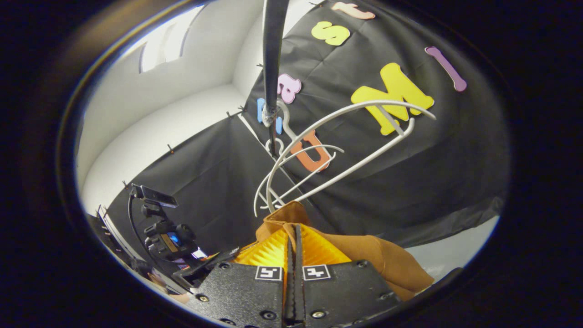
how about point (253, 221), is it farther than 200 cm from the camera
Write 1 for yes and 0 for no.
0
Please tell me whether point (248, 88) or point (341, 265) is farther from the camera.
Point (248, 88).
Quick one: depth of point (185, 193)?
Roughly 99.1 cm.
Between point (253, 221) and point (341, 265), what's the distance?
Roughly 115.1 cm.
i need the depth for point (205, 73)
Roughly 151.9 cm.
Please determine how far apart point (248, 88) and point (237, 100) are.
Roughly 27.8 cm.
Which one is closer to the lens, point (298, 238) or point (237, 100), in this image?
Point (298, 238).
